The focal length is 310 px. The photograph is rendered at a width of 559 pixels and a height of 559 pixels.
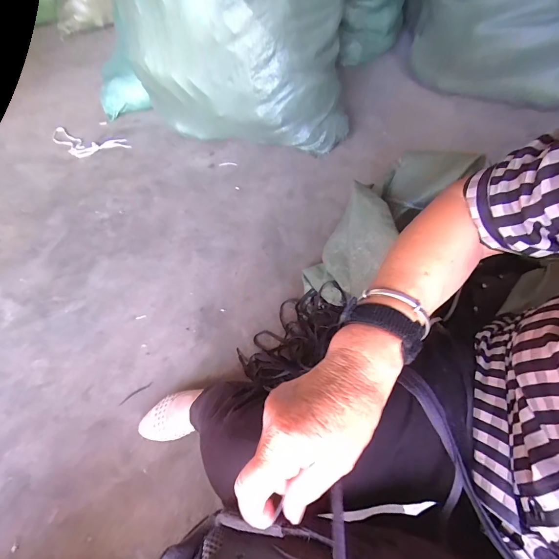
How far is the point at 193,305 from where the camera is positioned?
881 mm

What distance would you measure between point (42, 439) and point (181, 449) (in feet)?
1.065

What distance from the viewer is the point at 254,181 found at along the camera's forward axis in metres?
1.198

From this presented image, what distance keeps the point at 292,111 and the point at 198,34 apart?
361 millimetres

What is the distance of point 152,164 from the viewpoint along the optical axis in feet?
4.044

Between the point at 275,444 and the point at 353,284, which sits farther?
the point at 353,284

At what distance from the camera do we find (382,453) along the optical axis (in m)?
0.286

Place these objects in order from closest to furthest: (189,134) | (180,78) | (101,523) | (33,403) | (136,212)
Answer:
1. (101,523)
2. (33,403)
3. (180,78)
4. (136,212)
5. (189,134)

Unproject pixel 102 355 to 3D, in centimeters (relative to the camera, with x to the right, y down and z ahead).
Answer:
(-45.7, 19.8, 81.5)

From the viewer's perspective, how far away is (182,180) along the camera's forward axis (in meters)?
1.190

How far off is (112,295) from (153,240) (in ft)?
0.734

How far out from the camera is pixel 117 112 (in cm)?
145.0

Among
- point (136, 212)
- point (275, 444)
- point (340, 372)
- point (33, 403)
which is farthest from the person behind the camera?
point (136, 212)

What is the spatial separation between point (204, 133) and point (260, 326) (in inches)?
33.17

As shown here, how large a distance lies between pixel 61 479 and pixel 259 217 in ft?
2.807

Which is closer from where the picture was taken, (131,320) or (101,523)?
(101,523)

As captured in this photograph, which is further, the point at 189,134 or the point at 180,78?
the point at 189,134

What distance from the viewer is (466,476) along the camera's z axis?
26.9 centimetres

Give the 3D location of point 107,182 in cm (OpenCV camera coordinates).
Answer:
(-66.9, -37.9, 122.2)

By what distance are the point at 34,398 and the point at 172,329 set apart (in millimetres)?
350

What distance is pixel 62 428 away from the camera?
71.8cm

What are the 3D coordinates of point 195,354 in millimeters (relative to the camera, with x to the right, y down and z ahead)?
(-210, 187, 790)

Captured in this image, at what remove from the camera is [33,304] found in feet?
2.947
